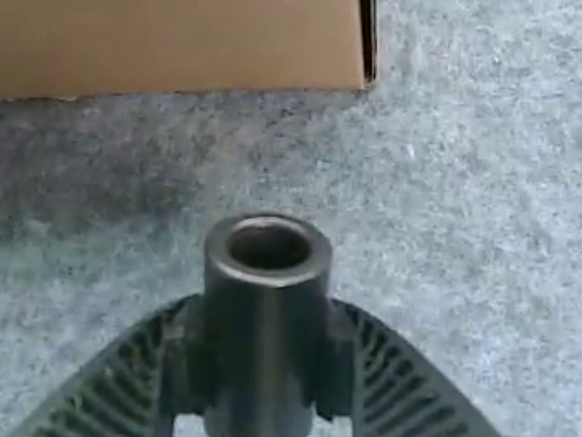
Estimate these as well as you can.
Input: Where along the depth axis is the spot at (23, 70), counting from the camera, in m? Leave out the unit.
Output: 0.19
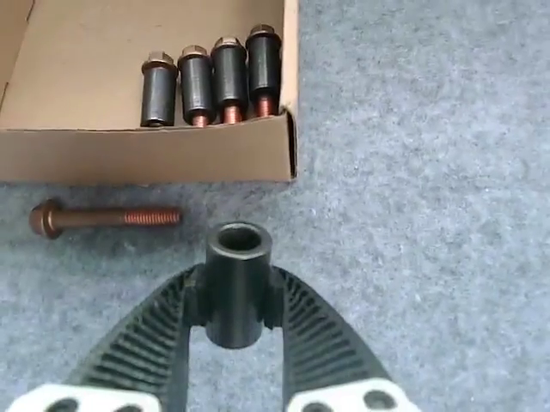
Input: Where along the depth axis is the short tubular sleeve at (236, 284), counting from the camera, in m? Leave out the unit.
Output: 0.11
